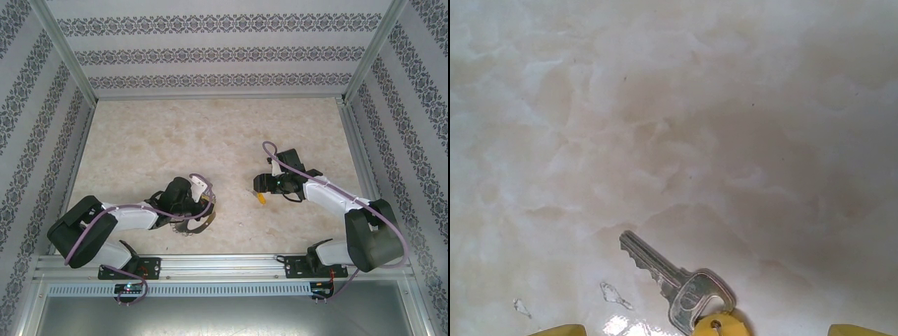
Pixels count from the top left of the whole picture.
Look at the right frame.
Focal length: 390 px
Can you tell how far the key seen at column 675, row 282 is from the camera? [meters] Roughly 0.145m
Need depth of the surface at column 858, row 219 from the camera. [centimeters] Roughly 11.8cm
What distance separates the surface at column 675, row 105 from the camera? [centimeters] Roughly 14.9cm
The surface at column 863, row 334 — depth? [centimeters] Roughly 7.7cm
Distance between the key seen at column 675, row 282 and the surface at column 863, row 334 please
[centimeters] Roughly 7.9cm
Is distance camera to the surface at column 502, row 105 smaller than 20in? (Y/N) Y
